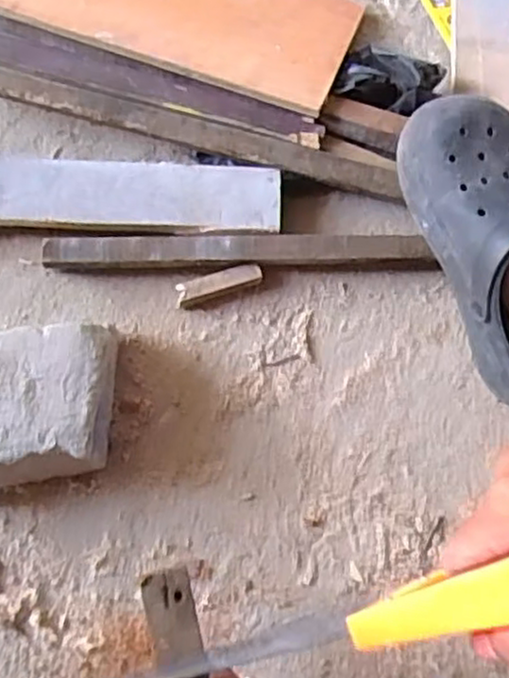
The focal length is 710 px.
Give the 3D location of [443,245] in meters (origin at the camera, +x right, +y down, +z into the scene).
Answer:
(0.156, -0.077, 0.584)

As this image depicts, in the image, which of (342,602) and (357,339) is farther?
(357,339)

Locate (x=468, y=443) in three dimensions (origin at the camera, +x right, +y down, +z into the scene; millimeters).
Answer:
(183, 88, 616)

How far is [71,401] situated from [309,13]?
0.463 metres

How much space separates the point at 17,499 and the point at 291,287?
0.297 metres

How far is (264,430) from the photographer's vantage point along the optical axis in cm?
61.1

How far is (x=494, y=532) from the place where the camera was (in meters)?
0.293

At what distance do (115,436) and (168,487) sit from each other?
0.061 m

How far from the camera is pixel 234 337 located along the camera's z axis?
63.3 cm

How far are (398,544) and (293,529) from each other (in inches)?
3.37

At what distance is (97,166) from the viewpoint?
2.081 feet

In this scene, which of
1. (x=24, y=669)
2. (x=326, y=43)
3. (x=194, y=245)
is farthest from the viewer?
(x=326, y=43)

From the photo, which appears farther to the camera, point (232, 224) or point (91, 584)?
point (232, 224)

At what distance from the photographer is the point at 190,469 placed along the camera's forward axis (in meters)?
0.600

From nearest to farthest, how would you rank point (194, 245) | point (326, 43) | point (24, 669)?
1. point (24, 669)
2. point (194, 245)
3. point (326, 43)

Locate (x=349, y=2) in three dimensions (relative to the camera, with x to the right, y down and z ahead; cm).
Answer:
(10.1, -35.8, 73.4)

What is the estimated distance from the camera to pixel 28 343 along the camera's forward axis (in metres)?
0.551

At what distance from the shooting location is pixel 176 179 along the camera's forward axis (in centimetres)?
63.8

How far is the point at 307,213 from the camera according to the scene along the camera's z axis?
2.210 feet

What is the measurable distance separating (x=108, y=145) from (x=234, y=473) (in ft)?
1.116

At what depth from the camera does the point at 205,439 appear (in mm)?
607

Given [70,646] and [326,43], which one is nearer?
[70,646]

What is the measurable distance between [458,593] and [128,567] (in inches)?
13.74
